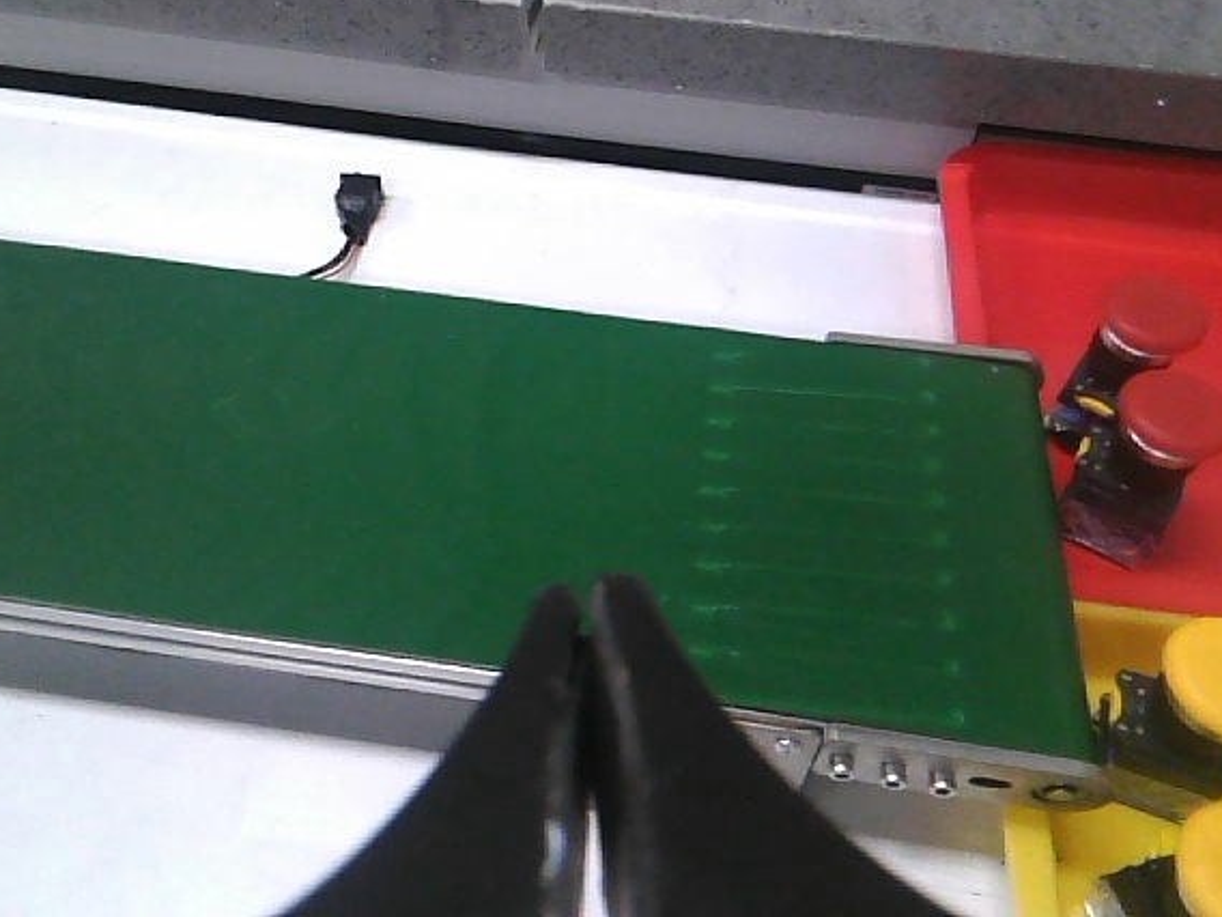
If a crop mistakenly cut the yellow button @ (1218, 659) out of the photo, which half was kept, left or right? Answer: Left
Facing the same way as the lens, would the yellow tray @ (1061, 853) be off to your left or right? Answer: Right
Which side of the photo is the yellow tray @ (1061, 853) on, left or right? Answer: Right
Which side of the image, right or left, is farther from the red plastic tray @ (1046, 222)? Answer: Left
